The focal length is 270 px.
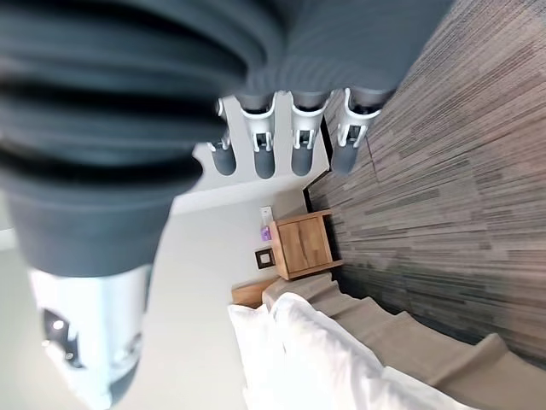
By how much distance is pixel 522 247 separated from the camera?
2.244ft

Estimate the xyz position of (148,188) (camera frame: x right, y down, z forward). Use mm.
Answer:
(-29, -8, 70)

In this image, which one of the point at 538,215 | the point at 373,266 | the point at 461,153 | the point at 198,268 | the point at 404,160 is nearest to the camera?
the point at 538,215

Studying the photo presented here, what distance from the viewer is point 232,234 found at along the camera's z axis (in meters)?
1.783

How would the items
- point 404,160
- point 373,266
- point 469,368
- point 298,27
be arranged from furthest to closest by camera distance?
point 373,266 > point 404,160 > point 469,368 > point 298,27

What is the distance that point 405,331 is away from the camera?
28.17 inches

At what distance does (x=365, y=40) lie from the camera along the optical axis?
70 mm

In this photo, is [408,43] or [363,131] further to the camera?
[363,131]

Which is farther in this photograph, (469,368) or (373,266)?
(373,266)

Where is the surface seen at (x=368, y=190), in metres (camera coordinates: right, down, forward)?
(0.498, -0.128, 1.240)

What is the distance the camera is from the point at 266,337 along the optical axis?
59.49 inches

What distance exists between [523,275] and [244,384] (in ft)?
4.984

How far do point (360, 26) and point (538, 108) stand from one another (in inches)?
32.21

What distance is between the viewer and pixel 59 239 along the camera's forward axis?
0.072 metres

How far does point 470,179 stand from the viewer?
2.561ft

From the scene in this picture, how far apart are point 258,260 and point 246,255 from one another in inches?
3.41

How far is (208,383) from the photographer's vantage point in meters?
1.636

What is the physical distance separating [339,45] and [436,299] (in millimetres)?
1166

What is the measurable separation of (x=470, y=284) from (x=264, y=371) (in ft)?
3.641

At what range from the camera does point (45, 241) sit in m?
0.073

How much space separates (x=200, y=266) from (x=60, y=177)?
172.9 centimetres

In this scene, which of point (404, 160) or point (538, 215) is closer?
point (538, 215)

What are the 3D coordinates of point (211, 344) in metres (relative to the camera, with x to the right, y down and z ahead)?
(-0.302, 0.778, 1.670)
